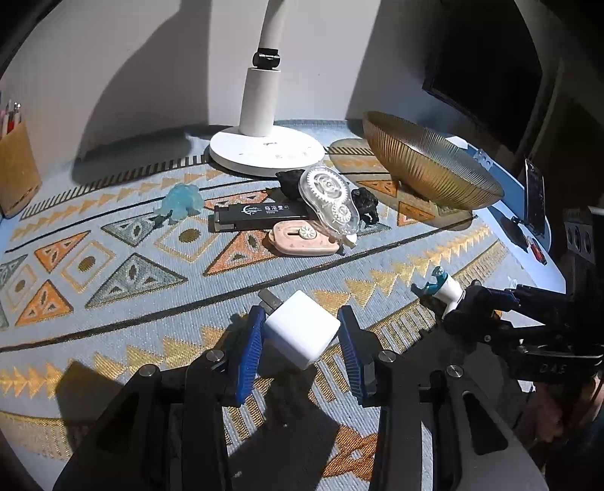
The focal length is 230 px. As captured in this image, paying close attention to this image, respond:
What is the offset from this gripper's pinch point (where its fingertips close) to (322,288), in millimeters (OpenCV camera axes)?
(17, -9, 34)

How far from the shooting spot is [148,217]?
0.179 metres

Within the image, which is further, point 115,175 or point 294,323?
point 115,175

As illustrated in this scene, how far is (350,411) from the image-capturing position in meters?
0.107

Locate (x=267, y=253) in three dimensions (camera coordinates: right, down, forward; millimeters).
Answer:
(-25, 1, 177)

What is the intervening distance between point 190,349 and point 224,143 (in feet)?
0.807

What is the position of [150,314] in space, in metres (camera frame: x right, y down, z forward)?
(-0.096, 0.040, 0.123)

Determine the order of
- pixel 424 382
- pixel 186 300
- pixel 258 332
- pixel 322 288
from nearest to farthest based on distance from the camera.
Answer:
pixel 424 382 < pixel 258 332 < pixel 186 300 < pixel 322 288

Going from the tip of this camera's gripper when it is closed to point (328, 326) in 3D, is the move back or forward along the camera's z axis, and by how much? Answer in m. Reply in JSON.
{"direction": "back", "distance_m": 0.026}

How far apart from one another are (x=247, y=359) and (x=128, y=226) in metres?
0.173

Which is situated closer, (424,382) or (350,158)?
(424,382)

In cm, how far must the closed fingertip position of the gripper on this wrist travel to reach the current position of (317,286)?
3.8

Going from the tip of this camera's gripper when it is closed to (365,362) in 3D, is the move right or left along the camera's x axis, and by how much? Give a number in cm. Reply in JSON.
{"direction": "right", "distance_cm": 2.4}

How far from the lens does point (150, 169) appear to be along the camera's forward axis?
0.230m

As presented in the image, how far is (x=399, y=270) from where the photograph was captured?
191 millimetres

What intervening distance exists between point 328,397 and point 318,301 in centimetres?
6.6

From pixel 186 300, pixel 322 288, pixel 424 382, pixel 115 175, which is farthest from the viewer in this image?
pixel 115 175

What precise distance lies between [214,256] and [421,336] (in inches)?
6.57

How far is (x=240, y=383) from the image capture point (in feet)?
0.216

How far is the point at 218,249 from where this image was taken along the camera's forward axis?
0.171 metres

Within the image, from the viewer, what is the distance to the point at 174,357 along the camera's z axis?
4.34 inches

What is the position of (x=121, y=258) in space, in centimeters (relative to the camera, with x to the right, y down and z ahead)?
(-14.1, 0.5, 14.4)

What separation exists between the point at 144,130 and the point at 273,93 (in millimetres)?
208

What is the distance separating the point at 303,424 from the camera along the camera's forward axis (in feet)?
0.327

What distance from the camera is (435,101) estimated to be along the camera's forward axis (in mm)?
450

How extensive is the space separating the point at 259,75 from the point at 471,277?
0.348 meters

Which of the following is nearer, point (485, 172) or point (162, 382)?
point (162, 382)
